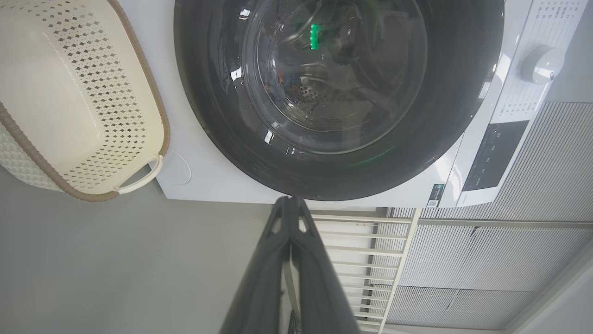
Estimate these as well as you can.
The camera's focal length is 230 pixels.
By my estimate, the door at <217, 115> is 37.8 cm from the camera.
The estimated depth of the control knob at <541, 63> from the camera is 30.4 cm.
Point <444, 247> and point <509, 40> differ in depth, and the closer of them is point <509, 40>.
Of point <471, 148> and point <456, 53>, the one in front from the camera's view is point <456, 53>.
